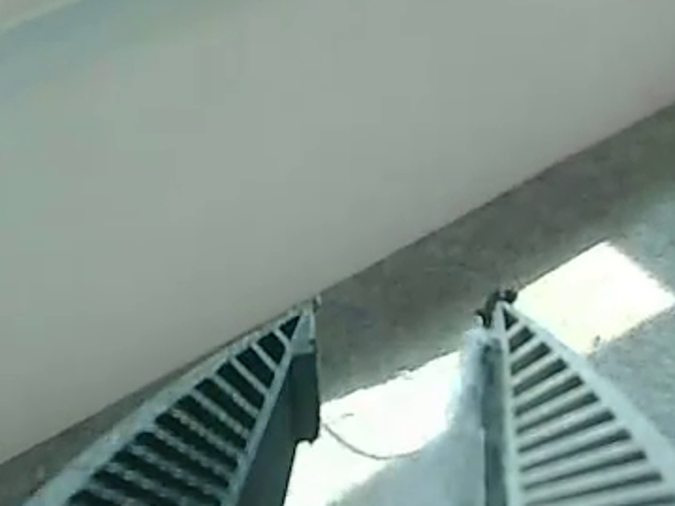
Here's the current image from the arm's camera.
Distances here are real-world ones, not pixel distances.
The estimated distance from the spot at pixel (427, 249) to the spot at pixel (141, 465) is 492 mm.
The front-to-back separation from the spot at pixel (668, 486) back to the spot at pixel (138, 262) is 437 mm.
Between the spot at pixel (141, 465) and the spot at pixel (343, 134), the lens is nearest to the spot at pixel (141, 465).
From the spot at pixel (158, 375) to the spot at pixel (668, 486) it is 495 mm.
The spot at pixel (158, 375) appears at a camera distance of 557 mm.
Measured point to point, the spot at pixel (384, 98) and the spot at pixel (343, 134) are 36 mm apart.
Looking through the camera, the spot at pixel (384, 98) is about 549 mm away.
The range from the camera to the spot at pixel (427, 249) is 580 mm.
